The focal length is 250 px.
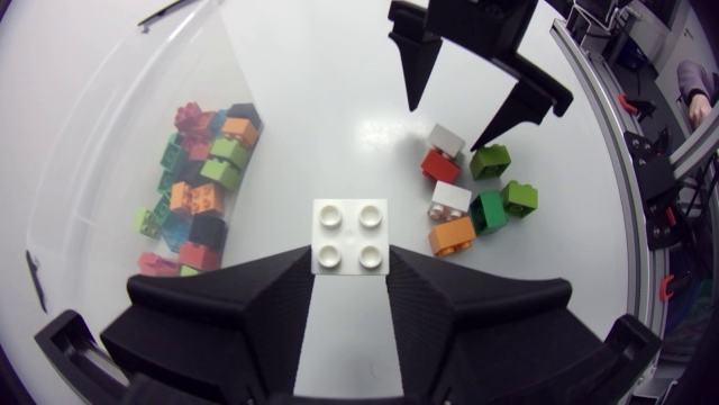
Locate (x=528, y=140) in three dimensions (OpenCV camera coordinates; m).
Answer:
(0.209, -0.050, 0.240)

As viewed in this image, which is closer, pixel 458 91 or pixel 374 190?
pixel 374 190

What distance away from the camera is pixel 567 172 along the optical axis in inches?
8.49

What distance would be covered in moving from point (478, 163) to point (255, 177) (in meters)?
0.231

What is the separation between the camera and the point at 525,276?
0.186 m

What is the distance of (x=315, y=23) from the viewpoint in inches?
15.35

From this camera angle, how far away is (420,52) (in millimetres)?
183

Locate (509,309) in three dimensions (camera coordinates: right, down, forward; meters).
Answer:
(0.031, 0.025, 0.038)

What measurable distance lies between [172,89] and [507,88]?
1.198ft

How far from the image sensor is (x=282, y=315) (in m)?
0.062

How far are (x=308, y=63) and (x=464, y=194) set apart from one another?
0.278 meters

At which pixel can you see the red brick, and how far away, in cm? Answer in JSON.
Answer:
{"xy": [439, 167], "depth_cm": 20.9}

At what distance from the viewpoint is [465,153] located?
245mm

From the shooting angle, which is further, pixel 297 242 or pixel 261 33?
pixel 261 33

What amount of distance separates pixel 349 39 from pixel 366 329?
380 mm

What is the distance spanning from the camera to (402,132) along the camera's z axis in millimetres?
266

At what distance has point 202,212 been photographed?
201mm

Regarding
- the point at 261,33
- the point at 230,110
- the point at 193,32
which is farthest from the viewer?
the point at 261,33

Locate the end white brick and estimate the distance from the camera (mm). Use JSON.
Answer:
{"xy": [446, 137], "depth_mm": 219}
